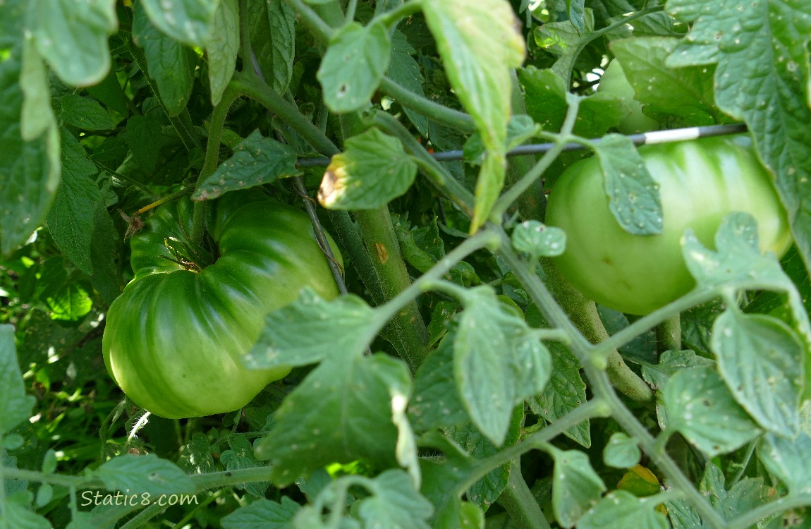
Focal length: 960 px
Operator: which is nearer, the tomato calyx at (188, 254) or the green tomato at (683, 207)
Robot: Looks like the green tomato.
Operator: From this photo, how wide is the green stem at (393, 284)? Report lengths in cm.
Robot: Looks like 1.5 cm.
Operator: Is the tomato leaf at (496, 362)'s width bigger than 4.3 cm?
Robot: no
